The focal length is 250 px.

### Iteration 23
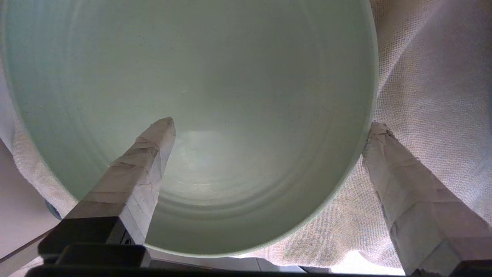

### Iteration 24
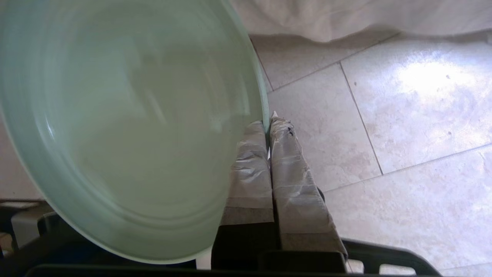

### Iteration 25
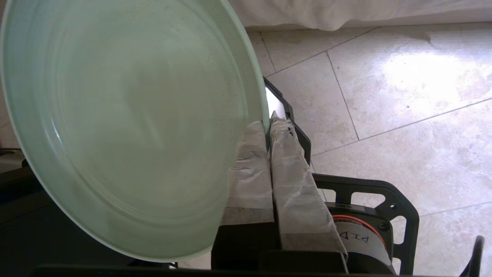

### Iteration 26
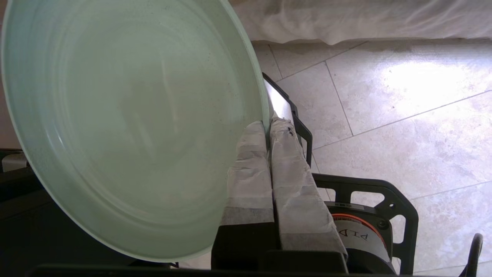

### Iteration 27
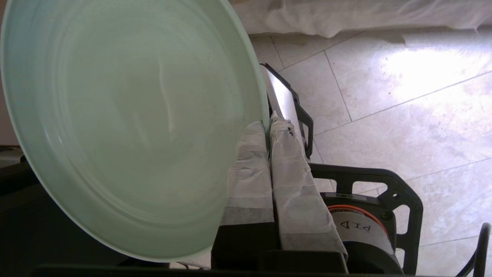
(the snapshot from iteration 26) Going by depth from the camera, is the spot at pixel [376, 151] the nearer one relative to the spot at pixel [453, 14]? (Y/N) N.
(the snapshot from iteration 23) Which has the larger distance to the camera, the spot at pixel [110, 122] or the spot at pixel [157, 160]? The spot at pixel [110, 122].
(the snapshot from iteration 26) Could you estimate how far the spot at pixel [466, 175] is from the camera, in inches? About 38.8 in.
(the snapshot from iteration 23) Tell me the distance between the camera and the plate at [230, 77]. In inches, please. About 5.7 in.
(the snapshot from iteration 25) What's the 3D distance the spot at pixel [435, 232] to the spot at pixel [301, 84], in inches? About 29.5 in.
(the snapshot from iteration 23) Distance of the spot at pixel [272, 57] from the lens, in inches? About 5.3 in.
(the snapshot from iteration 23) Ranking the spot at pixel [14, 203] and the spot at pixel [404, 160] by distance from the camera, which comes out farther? The spot at pixel [14, 203].
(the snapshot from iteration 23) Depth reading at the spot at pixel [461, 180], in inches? About 4.7 in.
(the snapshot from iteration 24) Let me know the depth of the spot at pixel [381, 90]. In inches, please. About 25.5 in.
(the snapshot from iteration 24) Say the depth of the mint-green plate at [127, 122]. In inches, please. About 7.3 in.
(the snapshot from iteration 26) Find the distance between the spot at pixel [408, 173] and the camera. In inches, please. About 41.5 in.
